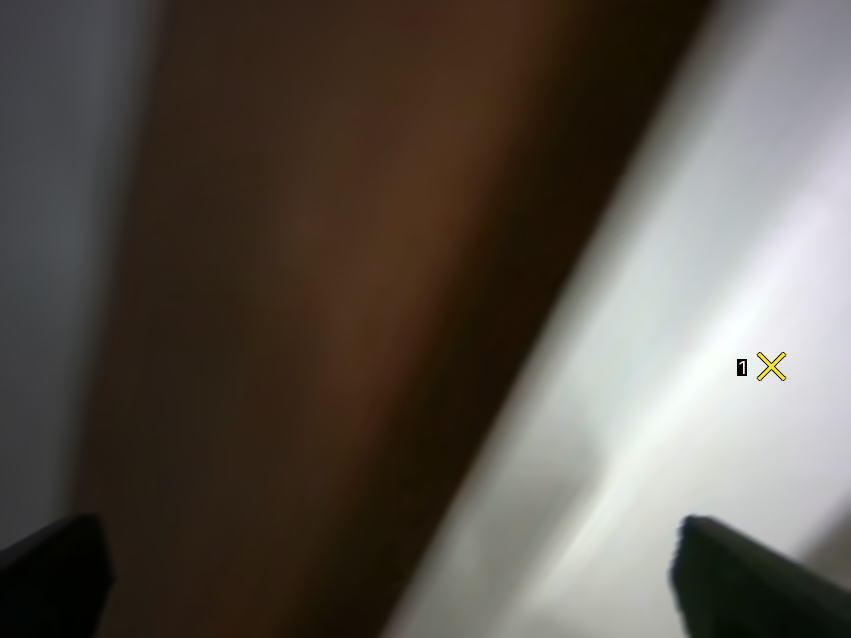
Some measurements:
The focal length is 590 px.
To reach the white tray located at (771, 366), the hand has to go right.
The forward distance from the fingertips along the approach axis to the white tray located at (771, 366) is 0.053 meters.
